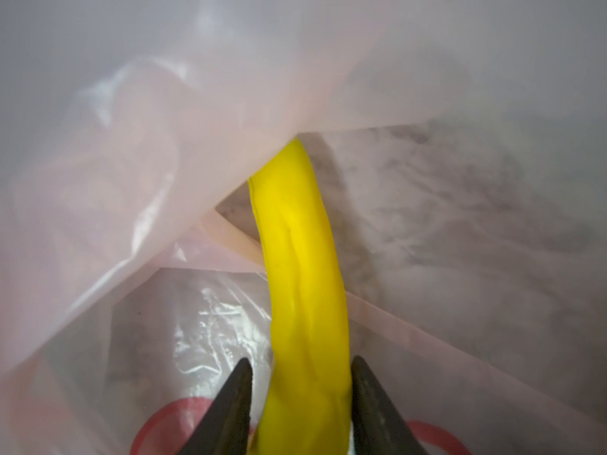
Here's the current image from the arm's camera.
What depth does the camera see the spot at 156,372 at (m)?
Maybe 0.115 m.
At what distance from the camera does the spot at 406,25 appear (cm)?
It's 11.2 cm away.
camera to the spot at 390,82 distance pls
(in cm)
It's about 11.2 cm away.
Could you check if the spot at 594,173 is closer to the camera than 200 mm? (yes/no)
Yes.
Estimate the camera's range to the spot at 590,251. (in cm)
10.1 cm, roughly.
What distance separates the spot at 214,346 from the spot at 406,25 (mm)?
I'd say 158 mm.
